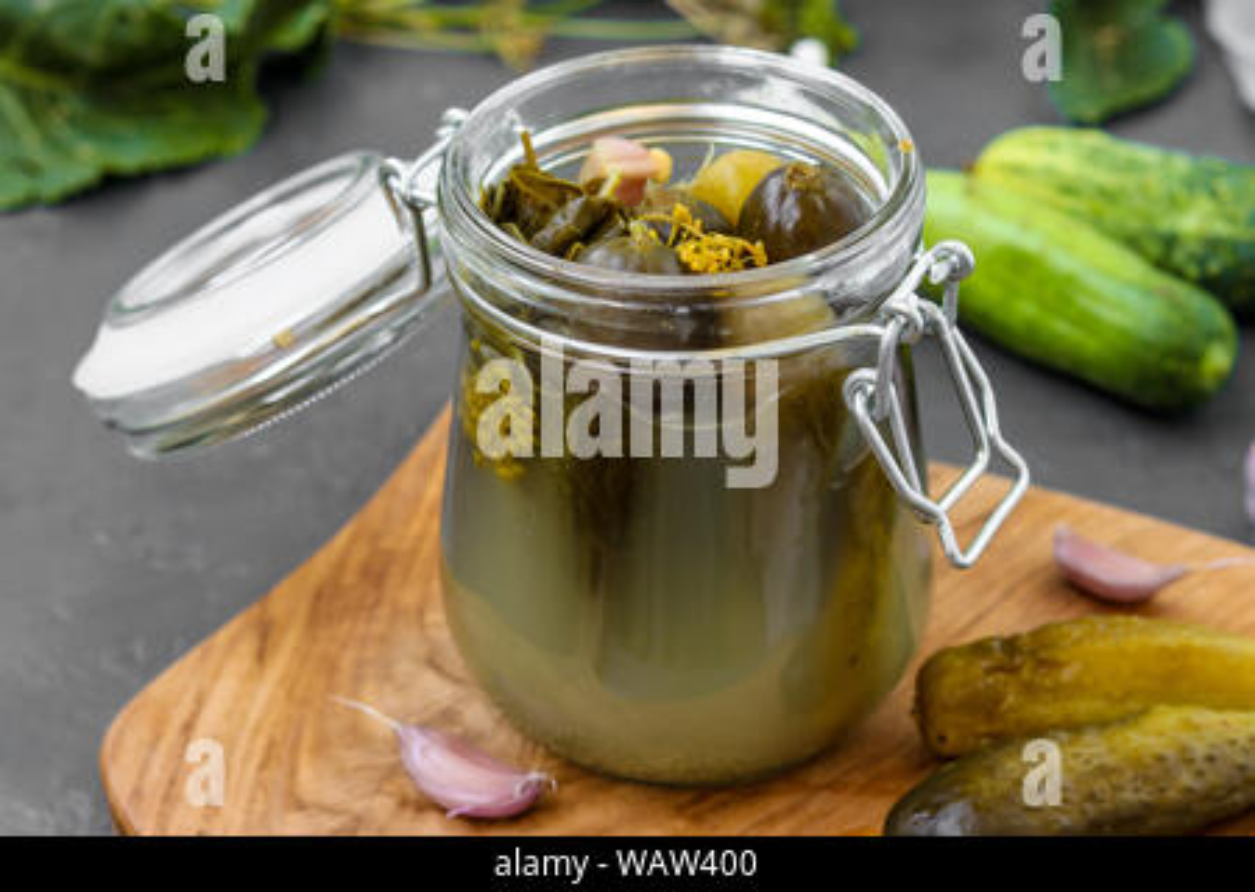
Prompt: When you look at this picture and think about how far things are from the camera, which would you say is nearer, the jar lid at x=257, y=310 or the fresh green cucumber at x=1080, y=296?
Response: the jar lid

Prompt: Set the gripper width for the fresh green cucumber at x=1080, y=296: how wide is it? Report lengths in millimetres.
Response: 36 millimetres

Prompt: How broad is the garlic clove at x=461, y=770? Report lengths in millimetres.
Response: 13 millimetres

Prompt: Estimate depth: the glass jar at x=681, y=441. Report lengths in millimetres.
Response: 422 millimetres

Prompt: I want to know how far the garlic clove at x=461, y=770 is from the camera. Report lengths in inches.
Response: 18.7 inches

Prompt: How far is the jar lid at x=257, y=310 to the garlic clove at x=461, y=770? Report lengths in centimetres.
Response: 9.9 centimetres

